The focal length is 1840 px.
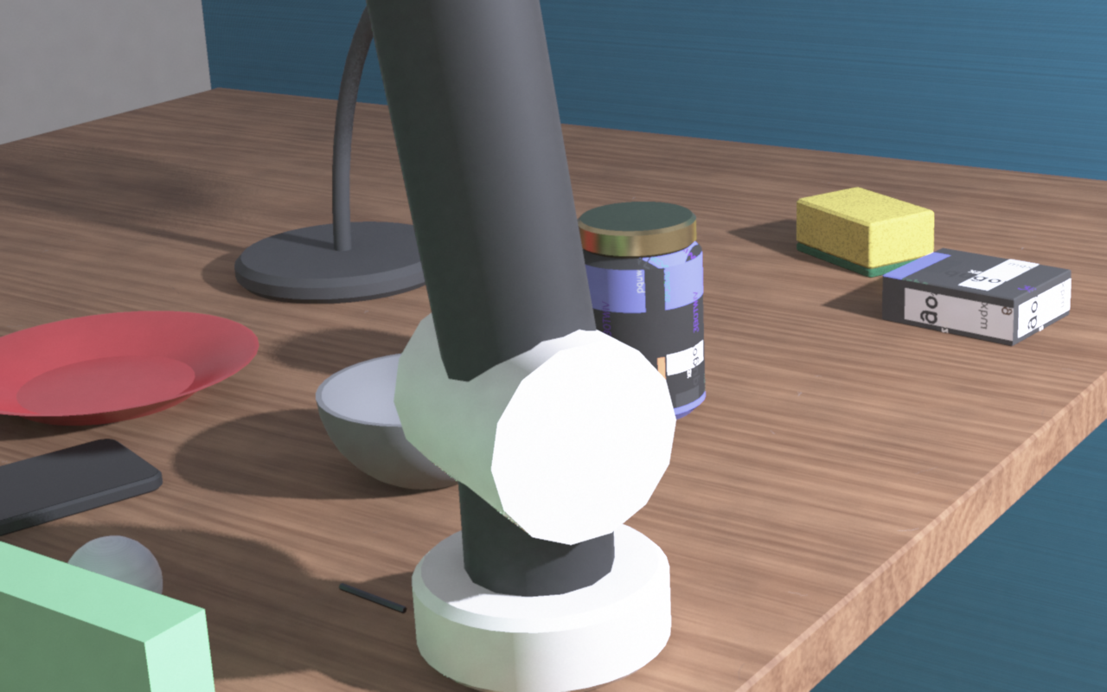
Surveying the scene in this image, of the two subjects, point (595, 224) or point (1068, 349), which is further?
point (1068, 349)

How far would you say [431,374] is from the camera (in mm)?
737

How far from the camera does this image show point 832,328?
114.1 centimetres

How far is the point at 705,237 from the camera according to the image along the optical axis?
134.7 centimetres

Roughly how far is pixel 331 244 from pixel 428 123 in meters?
0.65

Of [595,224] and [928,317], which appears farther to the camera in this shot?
[928,317]

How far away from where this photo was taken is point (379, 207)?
1.48 m

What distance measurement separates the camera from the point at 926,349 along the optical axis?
1095 mm

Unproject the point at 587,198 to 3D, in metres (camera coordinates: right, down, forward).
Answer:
(0.027, -0.118, 1.470)

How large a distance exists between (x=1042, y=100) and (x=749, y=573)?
755 millimetres

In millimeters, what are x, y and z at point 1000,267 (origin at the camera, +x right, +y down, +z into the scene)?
(278, -49, 1142)

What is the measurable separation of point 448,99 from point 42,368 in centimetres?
54.6

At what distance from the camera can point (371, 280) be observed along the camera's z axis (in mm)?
1235

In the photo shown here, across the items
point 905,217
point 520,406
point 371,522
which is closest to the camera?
point 520,406

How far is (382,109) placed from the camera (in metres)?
1.84

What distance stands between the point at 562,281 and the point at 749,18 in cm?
93.6

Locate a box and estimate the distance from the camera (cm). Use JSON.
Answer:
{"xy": [976, 296], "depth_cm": 109.9}

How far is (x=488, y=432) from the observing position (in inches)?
27.31
